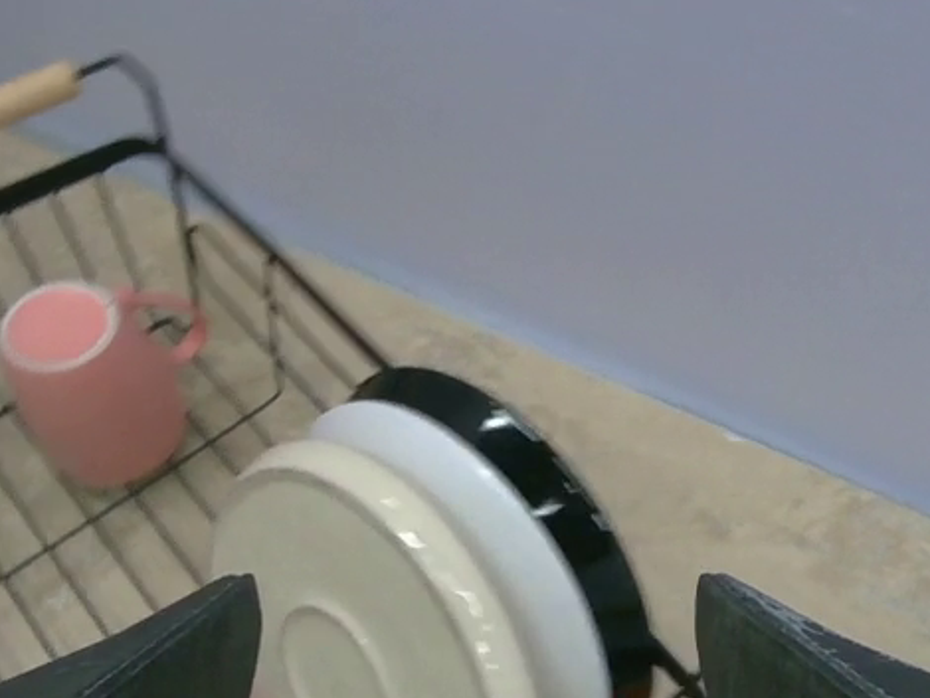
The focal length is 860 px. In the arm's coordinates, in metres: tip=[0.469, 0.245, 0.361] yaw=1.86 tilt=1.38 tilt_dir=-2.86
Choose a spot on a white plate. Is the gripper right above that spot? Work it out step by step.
White plate: pixel (384, 430)
Where the gripper would land: below the picture
Gap right in the picture ≈ -0.029 m
Gap up in the picture ≈ 0.137 m
Picture right, in the arm's axes = (cos(yaw), sin(yaw)) = (cos(1.86), sin(1.86)) = (-0.285, 0.958)
Picture up, in the arm's axes = (-sin(yaw), cos(yaw)) = (-0.958, -0.285)
Move = gap right · picture right + gap up · picture up = -0.029 · (-0.285, 0.958) + 0.137 · (-0.958, -0.285) = (-0.123, -0.067) m
New position = tip + move = (0.469, 0.245) + (-0.123, -0.067) = (0.346, 0.178) m
Length of the move = √((-0.123)² + (-0.067)²) = 0.140 m
Lined up (within 0.02 m)? 0.140 ≥ 0.02, so no
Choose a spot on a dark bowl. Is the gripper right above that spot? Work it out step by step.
Dark bowl: pixel (420, 390)
Where the gripper would land: below the picture
Gap right in the picture ≈ -0.015 m
Gap up in the picture ≈ 0.153 m
Picture right, in the arm's axes = (cos(yaw), sin(yaw)) = (cos(1.86), sin(1.86)) = (-0.285, 0.958)
Picture up, in the arm's axes = (-sin(yaw), cos(yaw)) = (-0.958, -0.285)
Move = gap right · picture right + gap up · picture up = -0.015 · (-0.285, 0.958) + 0.153 · (-0.958, -0.285) = (-0.142, -0.058) m
New position = tip + move = (0.469, 0.245) + (-0.142, -0.058) = (0.327, 0.187) m
Length of the move = √((-0.142)² + (-0.058)²) = 0.153 m
Lined up (within 0.02 m)? 0.153 ≥ 0.02, so no
